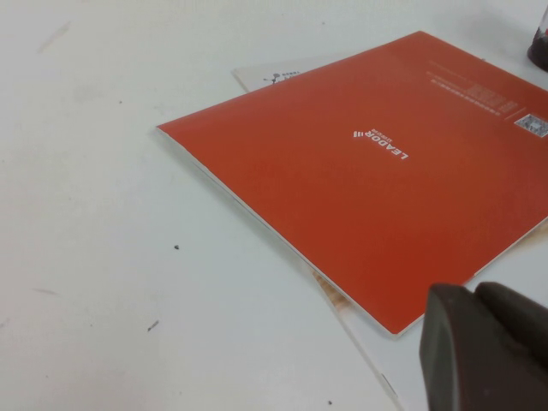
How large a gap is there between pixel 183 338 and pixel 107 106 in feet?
0.733

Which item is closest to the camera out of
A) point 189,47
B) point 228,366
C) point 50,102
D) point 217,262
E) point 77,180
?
point 228,366

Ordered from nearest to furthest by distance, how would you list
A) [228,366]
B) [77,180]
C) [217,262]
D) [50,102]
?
[228,366] < [217,262] < [77,180] < [50,102]

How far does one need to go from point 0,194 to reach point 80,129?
0.253 ft

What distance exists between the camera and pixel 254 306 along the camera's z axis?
267 mm

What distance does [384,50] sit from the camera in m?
0.468

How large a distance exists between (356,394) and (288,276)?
73mm

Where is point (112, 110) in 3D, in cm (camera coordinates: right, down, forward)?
(-12.4, -7.6, 39.9)

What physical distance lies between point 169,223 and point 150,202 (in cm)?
2.4

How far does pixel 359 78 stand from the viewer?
427 millimetres

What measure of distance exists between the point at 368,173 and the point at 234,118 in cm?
10.8

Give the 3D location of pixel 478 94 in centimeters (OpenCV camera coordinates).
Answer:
(16.0, -9.2, 41.6)

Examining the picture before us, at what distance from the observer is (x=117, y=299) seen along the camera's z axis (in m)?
0.272

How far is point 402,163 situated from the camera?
34.4 cm

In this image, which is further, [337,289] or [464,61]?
[464,61]

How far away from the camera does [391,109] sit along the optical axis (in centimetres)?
39.2

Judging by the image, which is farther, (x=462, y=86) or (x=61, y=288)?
(x=462, y=86)

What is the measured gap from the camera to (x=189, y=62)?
45.8 centimetres

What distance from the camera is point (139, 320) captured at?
10.30 inches

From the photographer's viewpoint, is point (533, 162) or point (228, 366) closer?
point (228, 366)

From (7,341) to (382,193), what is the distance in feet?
0.717

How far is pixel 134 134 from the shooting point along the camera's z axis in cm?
37.9

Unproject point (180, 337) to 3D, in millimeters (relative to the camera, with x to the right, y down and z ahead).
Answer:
(-47, 62, 254)
